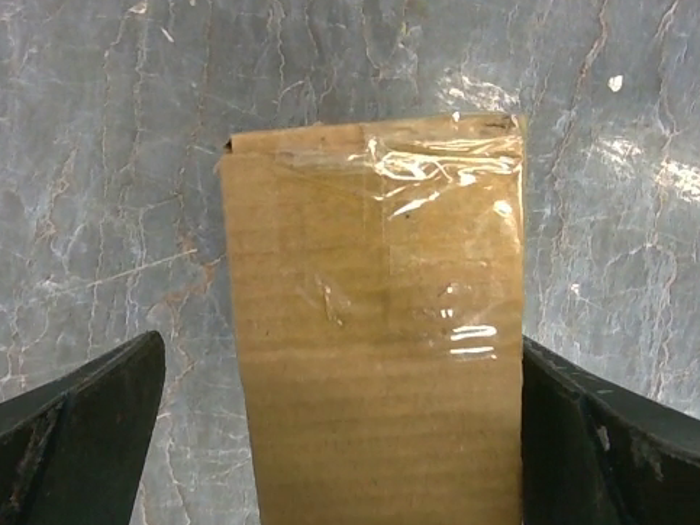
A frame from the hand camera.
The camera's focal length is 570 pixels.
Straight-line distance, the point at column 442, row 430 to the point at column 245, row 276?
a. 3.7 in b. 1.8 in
b

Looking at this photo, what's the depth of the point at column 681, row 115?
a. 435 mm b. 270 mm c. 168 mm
b

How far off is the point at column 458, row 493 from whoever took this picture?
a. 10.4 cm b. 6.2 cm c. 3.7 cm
a

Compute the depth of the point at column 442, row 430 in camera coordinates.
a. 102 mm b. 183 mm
a

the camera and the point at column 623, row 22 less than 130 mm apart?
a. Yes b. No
b

